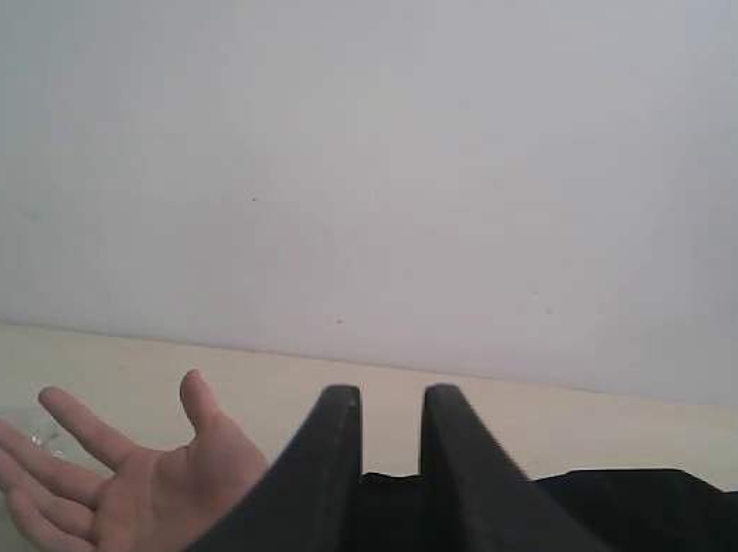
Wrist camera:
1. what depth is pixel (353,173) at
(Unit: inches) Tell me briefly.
Pixel (353,173) sits about 26.7 in away.
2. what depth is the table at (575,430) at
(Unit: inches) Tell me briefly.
The table at (575,430) sits about 25.2 in away.
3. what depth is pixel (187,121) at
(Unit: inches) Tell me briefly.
Pixel (187,121) sits about 27.0 in away.
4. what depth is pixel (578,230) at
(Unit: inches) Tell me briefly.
Pixel (578,230) sits about 26.1 in away.
